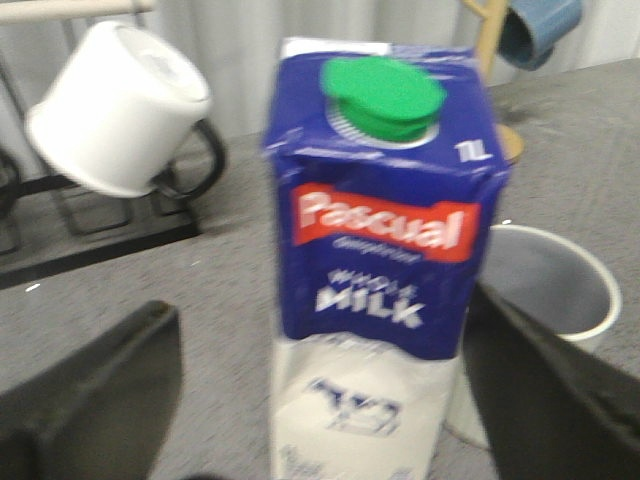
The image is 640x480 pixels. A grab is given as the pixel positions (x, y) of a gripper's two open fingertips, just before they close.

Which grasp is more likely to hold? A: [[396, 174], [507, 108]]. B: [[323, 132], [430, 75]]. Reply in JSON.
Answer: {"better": "B", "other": "slips"}

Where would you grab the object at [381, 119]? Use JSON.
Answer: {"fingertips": [[313, 129], [437, 75]]}

